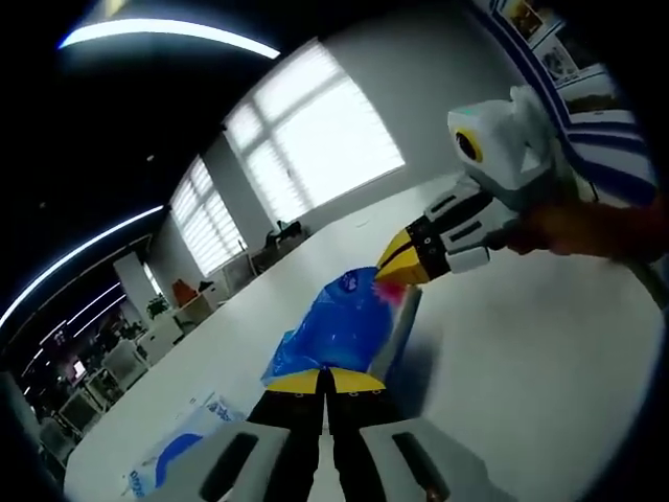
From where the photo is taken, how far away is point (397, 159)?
201.1 centimetres

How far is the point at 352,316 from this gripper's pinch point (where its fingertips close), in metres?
0.04

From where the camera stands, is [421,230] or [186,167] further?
[186,167]

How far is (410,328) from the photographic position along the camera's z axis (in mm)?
161

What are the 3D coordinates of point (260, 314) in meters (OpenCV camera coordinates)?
(-0.180, 0.124, 0.539)

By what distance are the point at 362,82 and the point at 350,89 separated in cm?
16.1

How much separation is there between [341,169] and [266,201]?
4.012ft

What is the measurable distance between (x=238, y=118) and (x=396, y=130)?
2.27m

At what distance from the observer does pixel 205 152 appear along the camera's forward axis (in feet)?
9.95

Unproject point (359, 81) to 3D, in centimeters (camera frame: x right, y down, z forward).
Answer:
(29.1, -193.1, 170.9)

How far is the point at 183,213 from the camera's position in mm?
3974

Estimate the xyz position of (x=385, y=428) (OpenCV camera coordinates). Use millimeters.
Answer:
(17, 52, 56)

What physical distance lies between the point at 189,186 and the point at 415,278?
15.488ft

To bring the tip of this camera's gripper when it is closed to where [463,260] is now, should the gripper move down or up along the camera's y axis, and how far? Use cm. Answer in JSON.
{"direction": "up", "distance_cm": 5.4}

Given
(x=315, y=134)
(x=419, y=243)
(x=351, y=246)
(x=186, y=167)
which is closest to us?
(x=419, y=243)

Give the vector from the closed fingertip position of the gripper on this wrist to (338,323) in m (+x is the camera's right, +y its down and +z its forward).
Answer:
(0.007, -0.010, 0.028)

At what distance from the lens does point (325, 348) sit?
13.5 cm

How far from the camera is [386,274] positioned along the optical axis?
182 millimetres

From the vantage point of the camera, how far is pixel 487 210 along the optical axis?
131mm

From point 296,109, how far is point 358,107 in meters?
0.78

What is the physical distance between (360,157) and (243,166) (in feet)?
5.81

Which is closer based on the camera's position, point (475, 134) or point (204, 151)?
point (475, 134)

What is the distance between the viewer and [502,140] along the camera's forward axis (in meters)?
0.09

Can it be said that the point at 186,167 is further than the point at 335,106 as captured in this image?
Yes

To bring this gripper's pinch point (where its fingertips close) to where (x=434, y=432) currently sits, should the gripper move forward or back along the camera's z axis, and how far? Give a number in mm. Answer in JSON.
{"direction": "back", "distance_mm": 75}

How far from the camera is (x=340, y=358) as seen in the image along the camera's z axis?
5.14 inches

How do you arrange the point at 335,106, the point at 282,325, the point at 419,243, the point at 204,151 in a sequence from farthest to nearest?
1. the point at 204,151
2. the point at 335,106
3. the point at 282,325
4. the point at 419,243
